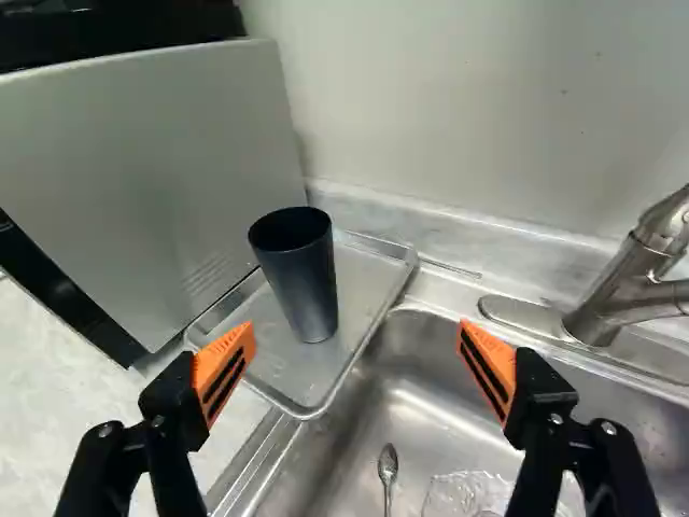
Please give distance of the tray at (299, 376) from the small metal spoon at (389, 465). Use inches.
10 in
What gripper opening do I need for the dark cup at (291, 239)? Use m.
0.07 m
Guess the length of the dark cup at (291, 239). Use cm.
17 cm
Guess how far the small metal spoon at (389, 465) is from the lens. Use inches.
17 in
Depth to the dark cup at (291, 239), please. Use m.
0.32 m
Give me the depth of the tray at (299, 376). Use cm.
33 cm
